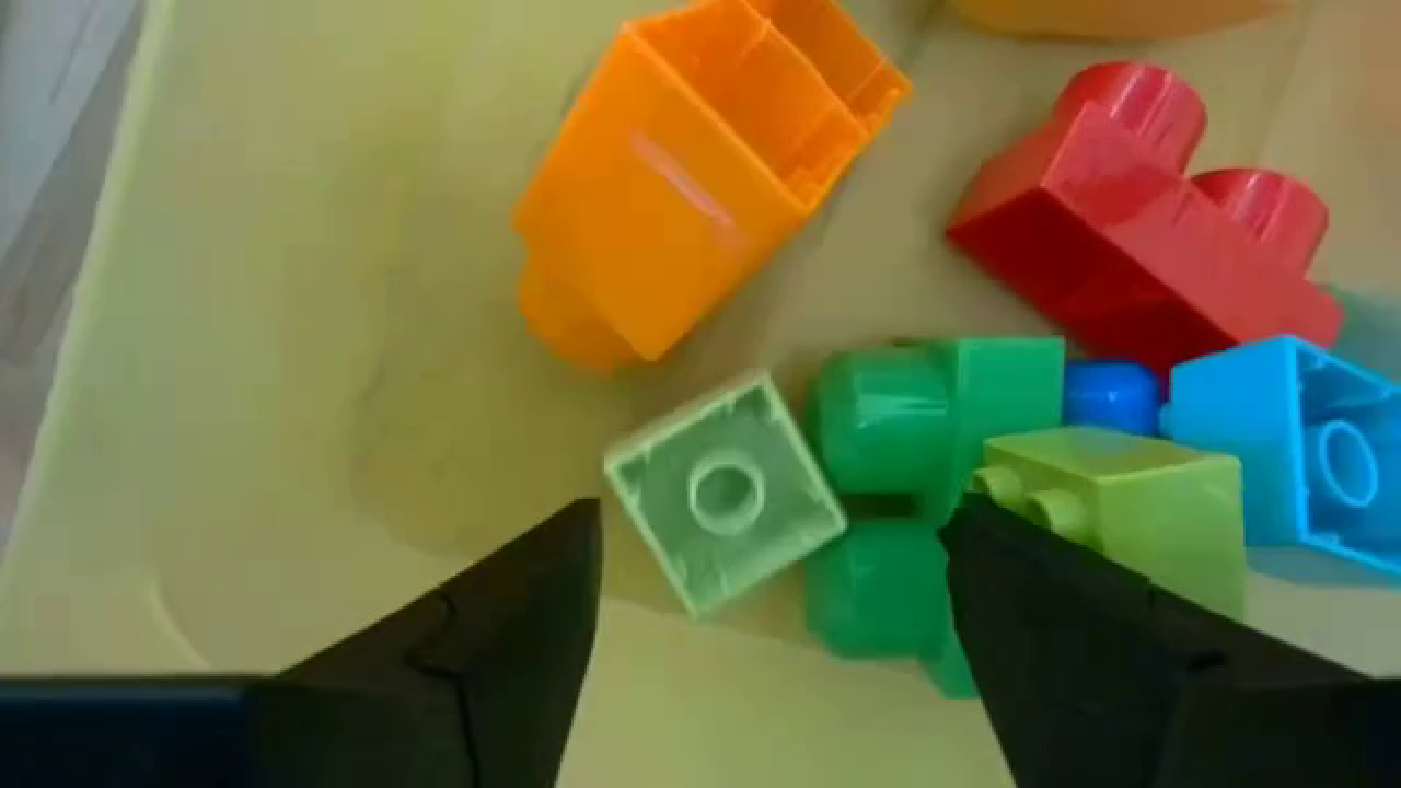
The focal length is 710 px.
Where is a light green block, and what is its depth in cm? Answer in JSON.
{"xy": [723, 493], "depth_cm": 12.3}
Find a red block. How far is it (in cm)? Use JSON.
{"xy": [1128, 209], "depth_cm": 11.7}
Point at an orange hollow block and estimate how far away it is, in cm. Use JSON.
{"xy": [701, 163], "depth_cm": 8.7}
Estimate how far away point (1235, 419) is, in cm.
11.0
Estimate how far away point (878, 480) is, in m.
0.123
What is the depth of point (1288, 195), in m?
0.127
